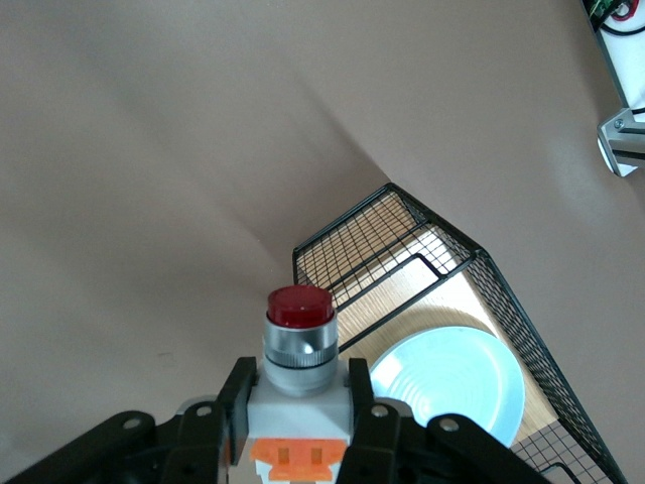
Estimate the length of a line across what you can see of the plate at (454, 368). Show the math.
Actual size ~ 15.9 cm
Edges: (377, 360), (524, 395)
Size in the image = sqrt((524 - 377)**2 + (395 - 360)**2) = 151 px
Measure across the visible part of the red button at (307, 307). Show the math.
Actual size ~ 2.3 cm
Edges: (268, 307), (333, 307)
Size in the image = 333 - 268 = 65 px
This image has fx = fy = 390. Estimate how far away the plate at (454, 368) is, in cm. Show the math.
Depth = focal length * actual size / size in the image = 390 * 15.9 / 151 = 41.1 cm
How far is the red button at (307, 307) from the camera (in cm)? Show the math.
Depth = focal length * actual size / size in the image = 390 * 2.3 / 65 = 13.8 cm
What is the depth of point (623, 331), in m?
0.604
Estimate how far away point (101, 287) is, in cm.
50.8
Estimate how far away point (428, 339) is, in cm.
38.6
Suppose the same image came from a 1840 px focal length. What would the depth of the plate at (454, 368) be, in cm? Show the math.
Depth = focal length * actual size / size in the image = 1840 * 15.9 / 151 = 193.7 cm
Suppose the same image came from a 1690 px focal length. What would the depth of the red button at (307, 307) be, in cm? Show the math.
Depth = focal length * actual size / size in the image = 1690 * 2.3 / 65 = 59.8 cm
